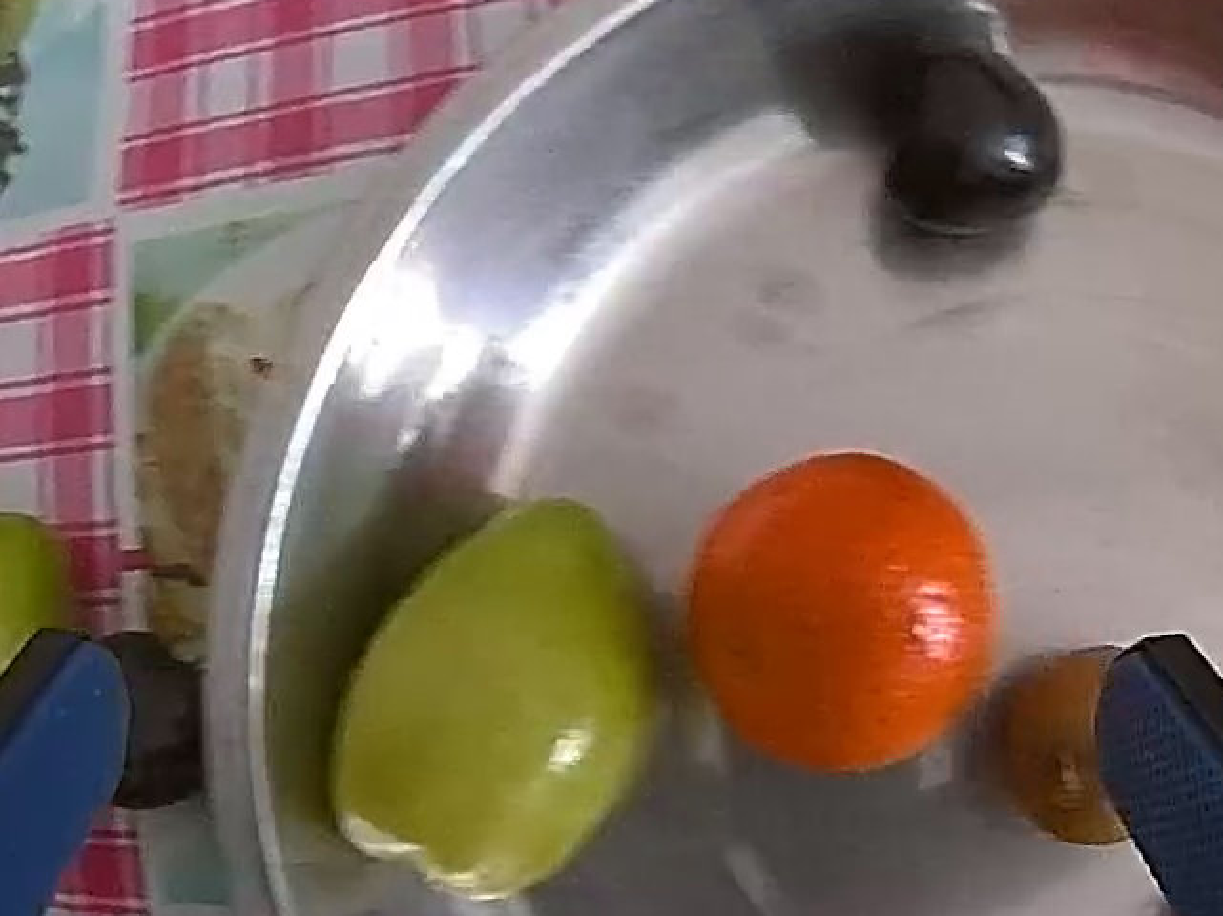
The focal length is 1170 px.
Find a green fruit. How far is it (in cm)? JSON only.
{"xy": [500, 701], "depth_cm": 13.3}
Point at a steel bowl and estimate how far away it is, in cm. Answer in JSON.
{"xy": [638, 279], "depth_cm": 17.7}
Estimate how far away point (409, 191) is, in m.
0.155
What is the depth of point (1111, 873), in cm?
14.4
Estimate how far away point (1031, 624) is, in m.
0.157
